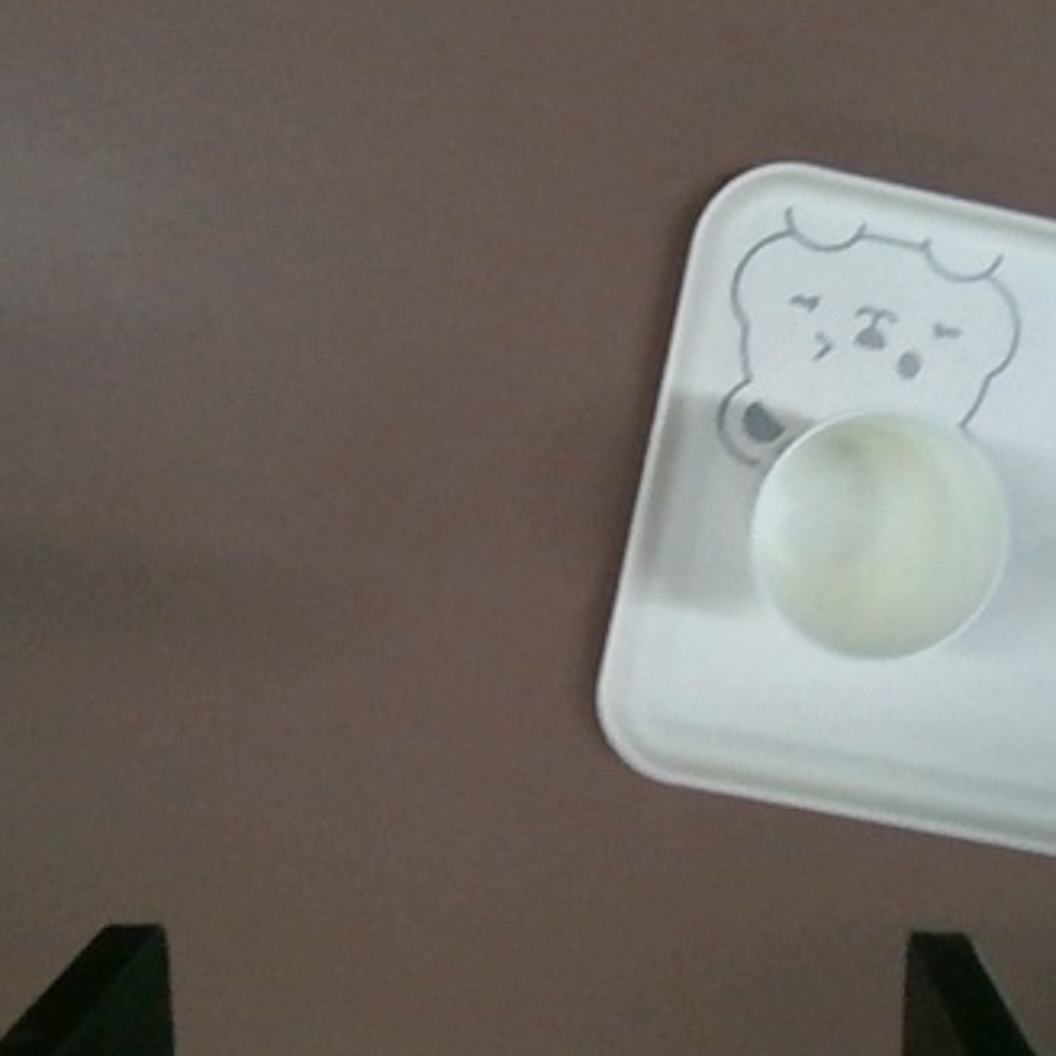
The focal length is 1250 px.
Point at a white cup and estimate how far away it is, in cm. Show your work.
Location: (880, 510)
Edges: (878, 413), (878, 655)
Size in pixels = 655 − 413 = 242 px
Physical size ≈ 8.8 cm
Depth = focal length × physical size / size in pixels = 1250 × 8.8 / 242 = 45.5 cm
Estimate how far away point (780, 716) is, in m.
0.452
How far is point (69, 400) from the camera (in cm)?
43.7
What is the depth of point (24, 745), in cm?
45.2
